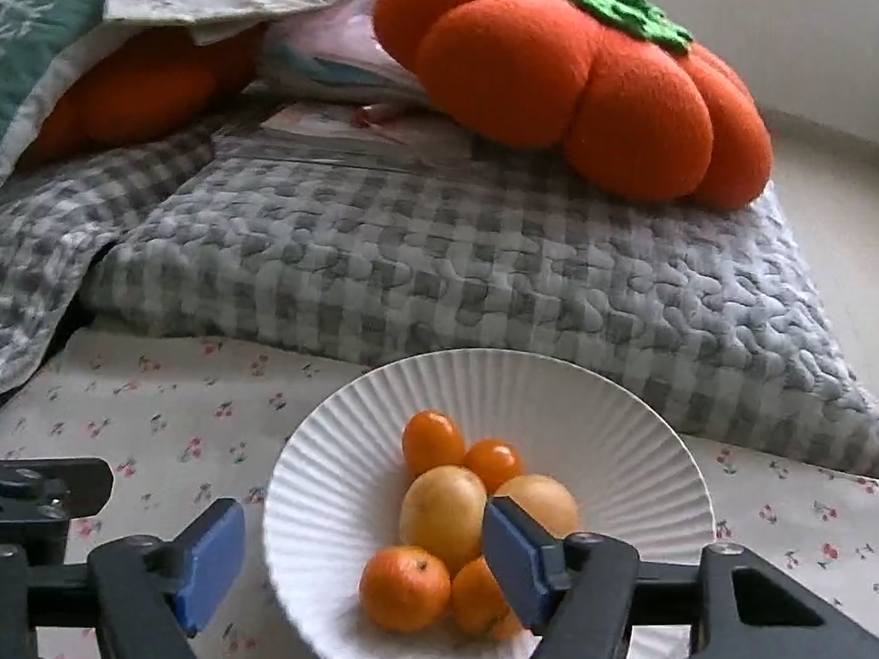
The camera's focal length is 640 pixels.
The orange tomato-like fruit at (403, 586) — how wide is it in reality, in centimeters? It's about 3.8 cm across.
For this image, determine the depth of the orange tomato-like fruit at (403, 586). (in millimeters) I'd say 243 mm.
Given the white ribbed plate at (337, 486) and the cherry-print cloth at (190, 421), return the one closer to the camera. The white ribbed plate is closer.
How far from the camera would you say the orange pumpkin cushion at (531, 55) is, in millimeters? Somewhere near 387 mm.
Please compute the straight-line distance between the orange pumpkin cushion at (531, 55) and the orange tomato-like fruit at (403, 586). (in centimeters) roughly 34.7 cm
